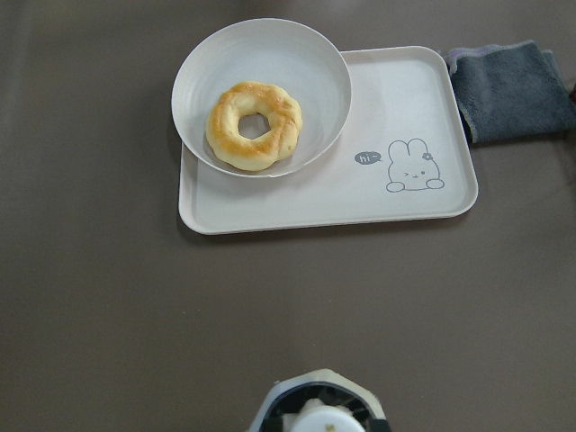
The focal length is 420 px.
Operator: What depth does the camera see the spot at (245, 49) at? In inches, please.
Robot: 19.5
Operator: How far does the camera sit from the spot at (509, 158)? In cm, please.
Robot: 44.2
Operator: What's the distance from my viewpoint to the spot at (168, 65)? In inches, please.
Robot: 20.5
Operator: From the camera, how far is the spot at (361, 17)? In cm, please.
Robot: 53.2
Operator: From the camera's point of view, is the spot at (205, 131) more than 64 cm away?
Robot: No
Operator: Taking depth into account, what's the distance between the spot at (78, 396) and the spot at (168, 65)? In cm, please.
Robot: 38.3
